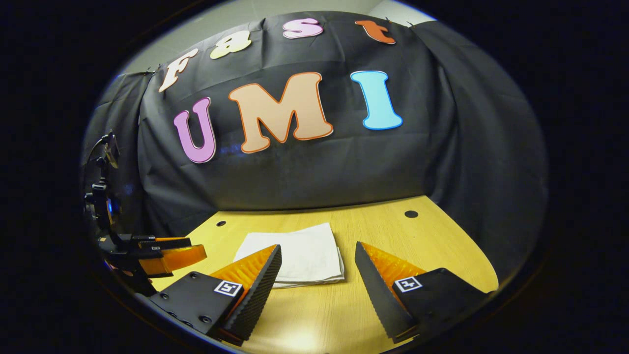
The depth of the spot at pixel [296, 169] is 607 mm.
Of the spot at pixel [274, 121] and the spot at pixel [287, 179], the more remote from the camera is the spot at pixel [287, 179].
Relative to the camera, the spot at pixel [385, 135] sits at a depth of 534 mm.
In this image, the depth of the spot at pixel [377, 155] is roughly 562 mm.
